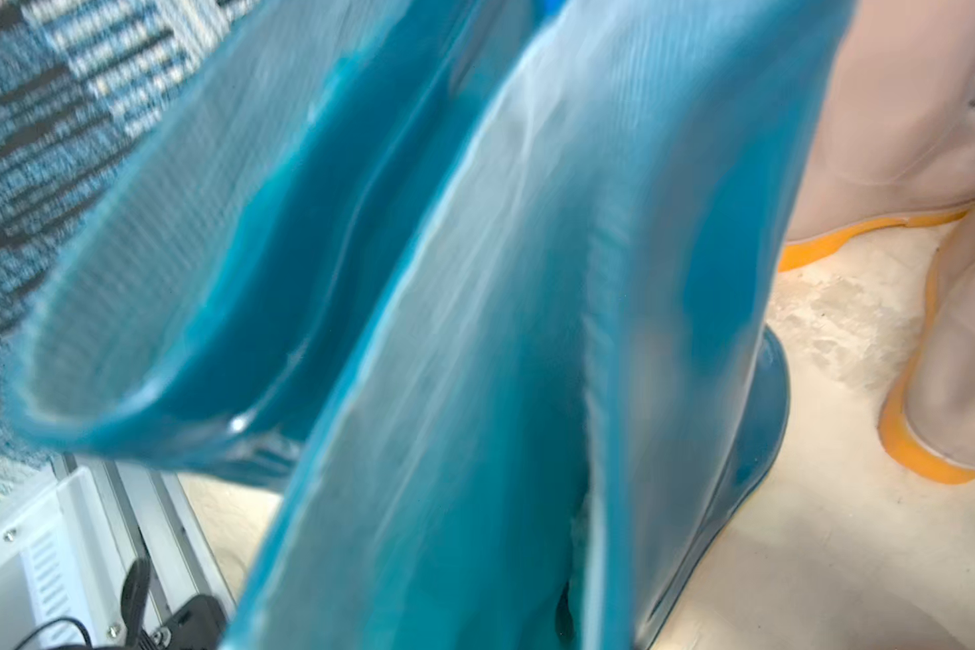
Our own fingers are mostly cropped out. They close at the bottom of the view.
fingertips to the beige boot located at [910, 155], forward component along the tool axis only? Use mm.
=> About 271 millimeters.
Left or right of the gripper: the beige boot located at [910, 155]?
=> Right.
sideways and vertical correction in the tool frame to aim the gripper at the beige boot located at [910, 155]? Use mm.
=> 261 millimeters to the right, 84 millimeters up.
